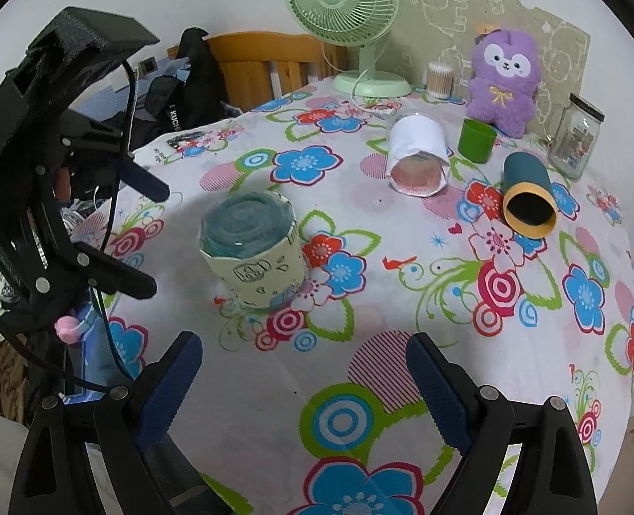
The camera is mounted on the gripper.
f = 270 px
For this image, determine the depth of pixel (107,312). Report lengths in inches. About 8.1 inches.
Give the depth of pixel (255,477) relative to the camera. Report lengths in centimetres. About 13.0 centimetres.
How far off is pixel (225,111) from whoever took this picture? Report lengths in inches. About 36.5 inches.
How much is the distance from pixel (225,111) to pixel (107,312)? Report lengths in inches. About 38.1 inches.
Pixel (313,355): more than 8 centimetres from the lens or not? Yes.
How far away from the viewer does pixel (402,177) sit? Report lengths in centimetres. About 26.6 centimetres.
